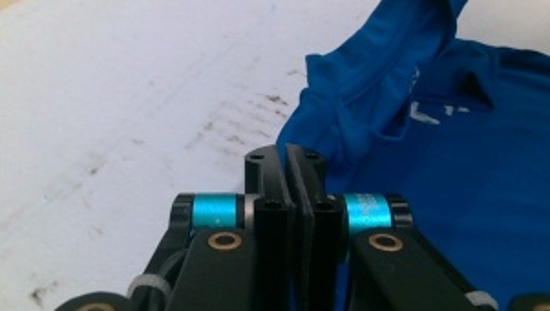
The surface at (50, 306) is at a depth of 17.5cm.
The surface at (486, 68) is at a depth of 29.2cm.
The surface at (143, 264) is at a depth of 19.1cm.
